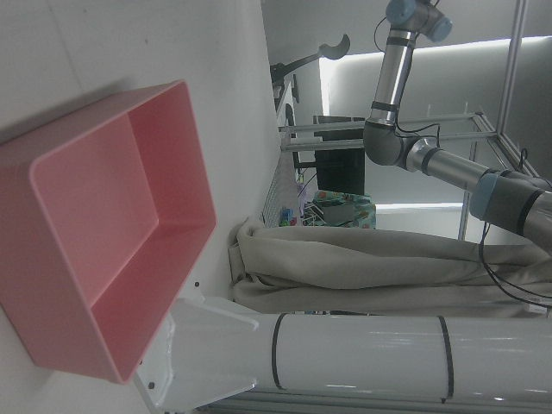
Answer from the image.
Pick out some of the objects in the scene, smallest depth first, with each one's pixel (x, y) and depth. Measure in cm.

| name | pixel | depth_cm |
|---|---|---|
| pink plastic box | [107, 210] | 53.5 |
| beige cloth | [275, 270] | 99.2 |
| metal frame | [505, 151] | 150.9 |

